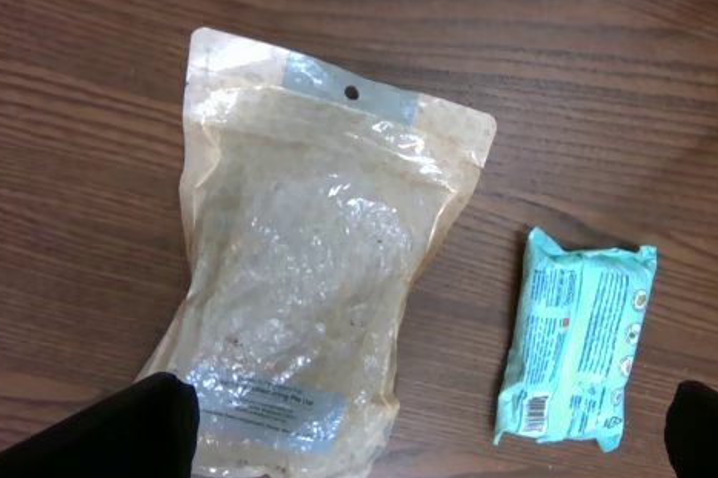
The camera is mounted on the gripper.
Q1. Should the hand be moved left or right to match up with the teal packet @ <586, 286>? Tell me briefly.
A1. The teal packet @ <586, 286>? right.

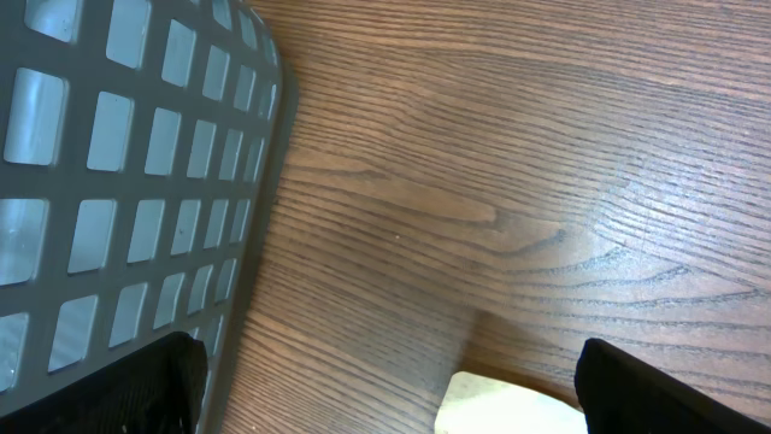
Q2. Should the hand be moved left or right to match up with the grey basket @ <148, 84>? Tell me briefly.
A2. The grey basket @ <148, 84>? left.

